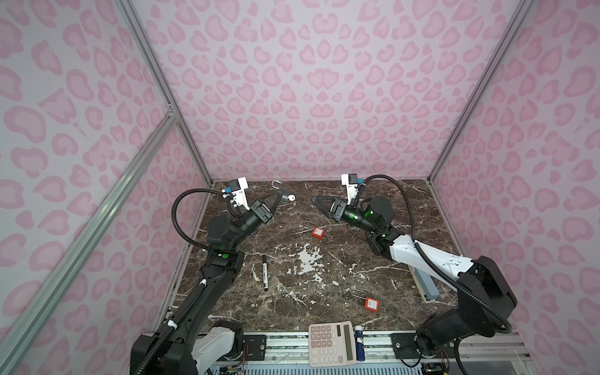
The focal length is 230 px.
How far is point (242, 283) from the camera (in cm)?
88.8
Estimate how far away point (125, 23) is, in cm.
71.4
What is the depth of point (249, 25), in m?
0.76
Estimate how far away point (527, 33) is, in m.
0.73
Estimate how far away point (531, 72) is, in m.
0.72
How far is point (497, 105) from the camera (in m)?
0.85
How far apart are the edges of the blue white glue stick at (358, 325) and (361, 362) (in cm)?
10.0
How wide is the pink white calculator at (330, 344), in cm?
14.7
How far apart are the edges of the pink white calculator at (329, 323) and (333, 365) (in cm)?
11.3
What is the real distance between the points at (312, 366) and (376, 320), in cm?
25.9
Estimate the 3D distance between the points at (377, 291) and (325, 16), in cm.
95.4
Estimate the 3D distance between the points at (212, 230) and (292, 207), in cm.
59.7
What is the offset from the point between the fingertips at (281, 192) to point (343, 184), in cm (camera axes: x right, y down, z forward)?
18.3, -2.2, 0.5
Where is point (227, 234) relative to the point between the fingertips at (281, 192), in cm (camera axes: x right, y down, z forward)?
-10.9, 10.3, -13.6
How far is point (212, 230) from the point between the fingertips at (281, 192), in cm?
21.9
